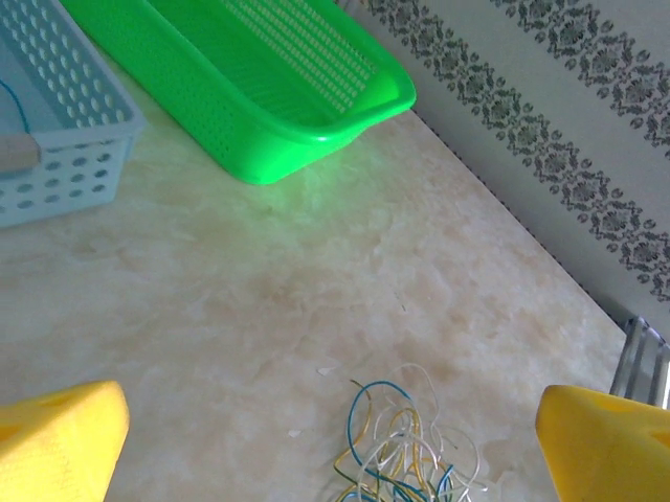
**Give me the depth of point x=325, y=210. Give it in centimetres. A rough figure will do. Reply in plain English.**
The distance from the camera to point x=325, y=210 is 41 centimetres.

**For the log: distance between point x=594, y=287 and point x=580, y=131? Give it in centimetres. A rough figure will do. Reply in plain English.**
The 3D distance between point x=594, y=287 and point x=580, y=131 comes to 24 centimetres.

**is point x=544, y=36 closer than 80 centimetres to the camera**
yes

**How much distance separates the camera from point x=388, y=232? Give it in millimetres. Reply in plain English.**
Point x=388, y=232 has a depth from the camera of 443 millimetres.

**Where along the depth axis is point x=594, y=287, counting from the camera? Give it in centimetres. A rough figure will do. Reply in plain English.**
The range from the camera to point x=594, y=287 is 64 centimetres.

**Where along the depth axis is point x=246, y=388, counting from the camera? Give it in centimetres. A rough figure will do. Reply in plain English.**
Point x=246, y=388 appears at a camera distance of 27 centimetres.

